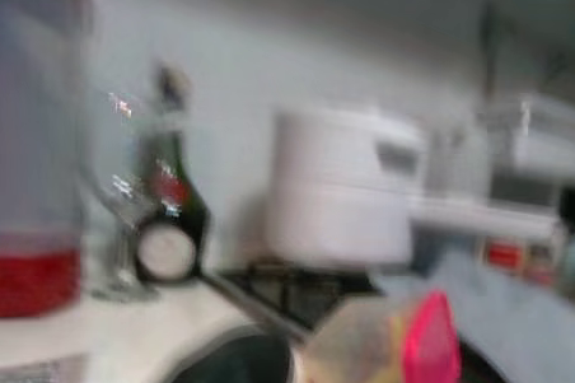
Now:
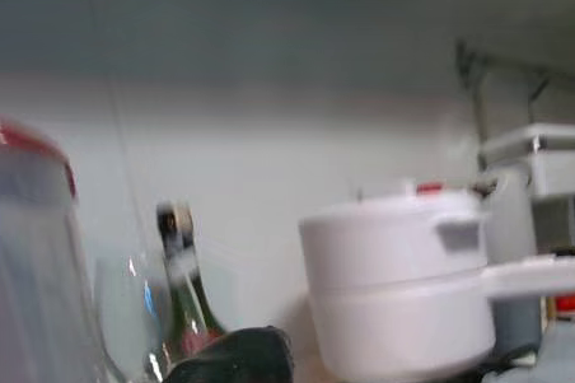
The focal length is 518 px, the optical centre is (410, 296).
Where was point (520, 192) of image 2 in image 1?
[485, 150]
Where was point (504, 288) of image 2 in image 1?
[425, 215]
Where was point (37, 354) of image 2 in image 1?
[28, 137]
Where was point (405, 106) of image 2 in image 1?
[418, 48]
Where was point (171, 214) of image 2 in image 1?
[172, 77]
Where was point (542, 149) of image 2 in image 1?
[530, 123]
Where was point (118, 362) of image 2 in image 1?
[97, 180]
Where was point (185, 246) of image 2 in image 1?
[177, 108]
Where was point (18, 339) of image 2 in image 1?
[16, 120]
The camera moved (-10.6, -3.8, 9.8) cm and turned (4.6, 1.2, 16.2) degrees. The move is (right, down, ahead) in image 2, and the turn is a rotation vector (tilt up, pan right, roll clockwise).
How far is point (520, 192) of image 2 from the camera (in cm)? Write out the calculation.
Match in image 1: (485, 150)
Lens distortion: small
Without the rotation = (485, 150) rotated by (-4.6, -1.2, -16.2) degrees = (436, 181)
Parallax in x = 436 − 520 = -84 px
Pixels from centre = 436 − 410 = 26 px
Depth = (focal length × move right − pixels from centre × move ahead) ÷ parallax = (518 × (-10.6) − 26 × 9.8) ÷ (-84) = (-5490.8 − 254.8) ÷ (-84) = -5745.6 ÷ (-84) = 68.4 cm
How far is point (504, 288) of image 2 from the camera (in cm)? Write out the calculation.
Match in image 1: (425, 215)
Lens distortion: small
Without the rotation = (425, 215) rotated by (-4.6, -1.2, -16.2) degrees = (397, 257)
Parallax in x = 397 − 504 = -107 px
Pixels from centre = 397 − 410 = -13 px
Depth = (focal length × move right − pixels from centre × move ahead) ÷ parallax = (518 × (-10.6) − (-13) × 9.8) ÷ (-107) = (-5490.8 − (-127.4)) ÷ (-107) = -5363.4 ÷ (-107) = 50.1 cm
